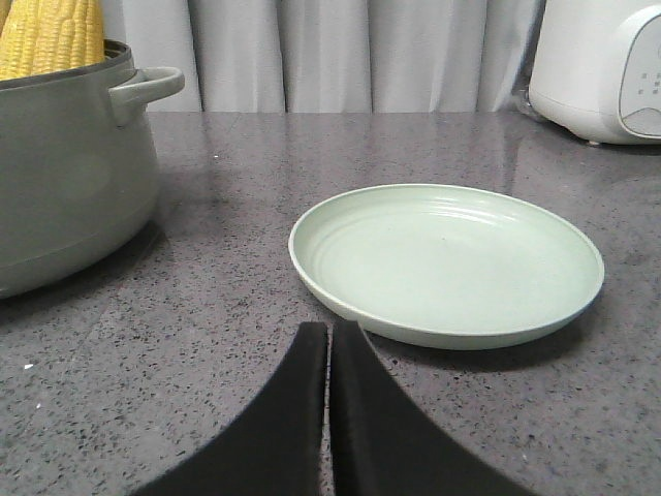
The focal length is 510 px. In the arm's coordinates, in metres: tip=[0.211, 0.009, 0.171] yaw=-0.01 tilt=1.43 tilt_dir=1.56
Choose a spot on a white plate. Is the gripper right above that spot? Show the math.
White plate: at (452, 268)
Spot straight below the gripper: below the picture
Offset right in the picture ≈ 0.085 m
Offset up in the picture ≈ 0.202 m
Picture right, in the arm's axes = (cos(yaw), sin(yaw)) = (cos(-0.01), sin(-0.01)) = (1.000, -0.010)
Picture up, in the arm's axes = (-sin(yaw), cos(yaw)) = (0.010, 1.000)
Move = offset right × picture right + offset up × picture up = 0.085 × (1.000, -0.010) + 0.202 × (0.010, 1.000) = (0.087, 0.201) m
Goal = tip + move = (0.211, 0.009) + (0.087, 0.201) = (0.298, 0.210) m
Length of the move = √(0.087² + 0.201²) = 0.219 m
Lined up (within 0.02 m)? 0.219 ≥ 0.02, so no
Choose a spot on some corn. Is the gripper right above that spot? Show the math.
Corn: at (49, 35)
Spot straight below the gripper: below the picture
Offset right in the picture ≈ -0.194 m
Offset up in the picture ≈ 0.293 m
Picture right, in the arm's axes = (cos(yaw), sin(yaw)) = (cos(-0.01), sin(-0.01)) = (1.000, -0.010)
Picture up, in the arm's axes = (-sin(yaw), cos(yaw)) = (0.010, 1.000)
Move = offset right × picture right + offset up × picture up = -0.194 × (1.000, -0.010) + 0.293 × (0.010, 1.000) = (-0.191, 0.295) m
Goal = tip + move = (0.211, 0.009) + (-0.191, 0.295) = (0.020, 0.304) m
Length of the move = √((-0.191)² + 0.295²) = 0.351 m
Lined up (within 0.02 m)? 0.351 ≥ 0.02, so no
